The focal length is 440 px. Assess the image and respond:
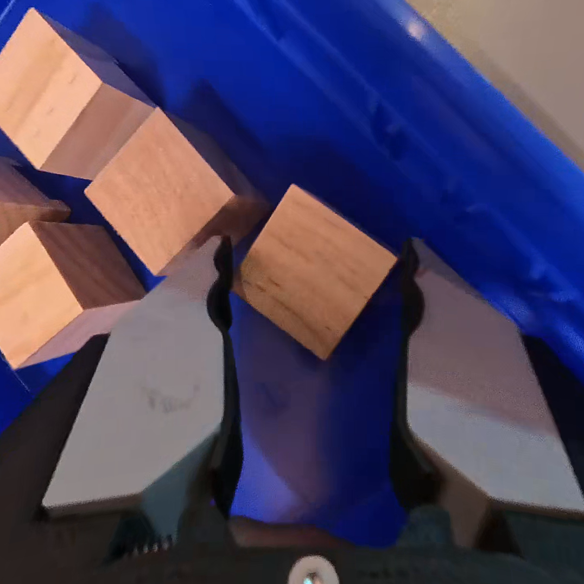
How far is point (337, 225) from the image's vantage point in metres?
0.126

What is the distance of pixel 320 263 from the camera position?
12.9 centimetres

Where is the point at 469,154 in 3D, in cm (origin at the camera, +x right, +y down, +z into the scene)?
(3.1, -2.4, 7.3)

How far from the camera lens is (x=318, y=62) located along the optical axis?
0.104 meters

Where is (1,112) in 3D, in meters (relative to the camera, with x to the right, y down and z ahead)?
(-0.101, -0.064, 0.158)

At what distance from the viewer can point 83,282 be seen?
0.163 m

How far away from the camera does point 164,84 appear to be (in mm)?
182

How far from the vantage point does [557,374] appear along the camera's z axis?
8.0 centimetres

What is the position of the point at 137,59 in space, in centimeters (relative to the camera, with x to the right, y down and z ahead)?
(-6.4, -9.8, 18.4)

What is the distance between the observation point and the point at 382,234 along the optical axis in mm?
162

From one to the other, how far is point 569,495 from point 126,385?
74 millimetres

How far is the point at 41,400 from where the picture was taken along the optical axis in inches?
3.15

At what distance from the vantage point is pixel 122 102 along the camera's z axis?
15.7cm
